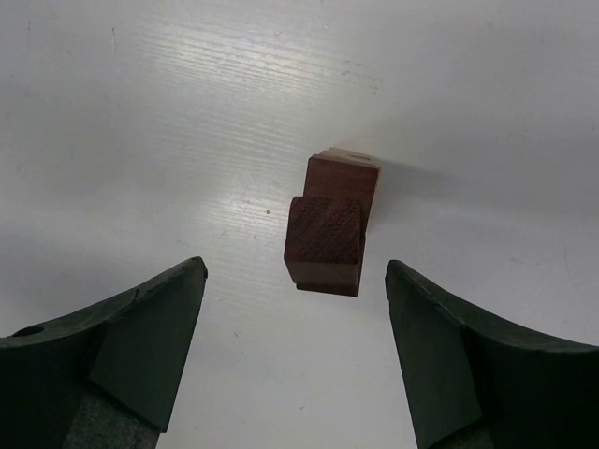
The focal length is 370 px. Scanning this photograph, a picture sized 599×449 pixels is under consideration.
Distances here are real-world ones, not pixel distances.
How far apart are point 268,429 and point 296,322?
0.389ft

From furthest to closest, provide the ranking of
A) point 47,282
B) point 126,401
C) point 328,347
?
point 47,282 > point 328,347 > point 126,401

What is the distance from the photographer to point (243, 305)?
0.300 m

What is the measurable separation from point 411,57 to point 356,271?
6.06 inches

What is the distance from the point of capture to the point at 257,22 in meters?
0.237

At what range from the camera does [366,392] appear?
308mm

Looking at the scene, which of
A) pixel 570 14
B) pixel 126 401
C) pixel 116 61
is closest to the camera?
pixel 126 401

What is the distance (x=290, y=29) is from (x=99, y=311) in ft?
0.690

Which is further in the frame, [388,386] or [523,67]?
[388,386]

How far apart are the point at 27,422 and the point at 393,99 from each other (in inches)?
9.26

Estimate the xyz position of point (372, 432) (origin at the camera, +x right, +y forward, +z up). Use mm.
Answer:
(58, 319, -184)

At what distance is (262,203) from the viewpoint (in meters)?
0.272

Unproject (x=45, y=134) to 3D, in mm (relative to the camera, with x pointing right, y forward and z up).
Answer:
(-202, 280, 68)

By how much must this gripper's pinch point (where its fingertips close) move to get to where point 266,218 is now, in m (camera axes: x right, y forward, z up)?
(-0.025, 0.126, 0.022)

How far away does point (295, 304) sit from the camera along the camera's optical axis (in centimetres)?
29.3

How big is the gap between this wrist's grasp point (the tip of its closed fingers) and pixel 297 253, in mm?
7

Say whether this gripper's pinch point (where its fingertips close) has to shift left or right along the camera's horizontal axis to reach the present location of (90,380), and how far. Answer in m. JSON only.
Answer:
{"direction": "left", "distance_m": 0.038}

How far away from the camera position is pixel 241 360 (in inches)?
12.43

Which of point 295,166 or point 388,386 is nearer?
point 295,166

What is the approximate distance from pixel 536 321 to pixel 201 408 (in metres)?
0.293

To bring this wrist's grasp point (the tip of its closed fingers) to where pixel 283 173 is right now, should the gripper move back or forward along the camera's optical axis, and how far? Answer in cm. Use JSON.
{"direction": "forward", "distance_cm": 11.4}

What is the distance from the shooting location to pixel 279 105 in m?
0.250

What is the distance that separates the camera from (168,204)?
28.3 centimetres

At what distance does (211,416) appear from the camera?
0.339 metres

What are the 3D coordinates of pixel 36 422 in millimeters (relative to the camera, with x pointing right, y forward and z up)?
(-46, 62, -34)

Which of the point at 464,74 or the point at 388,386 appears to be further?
the point at 388,386

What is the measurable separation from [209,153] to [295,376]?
197 millimetres
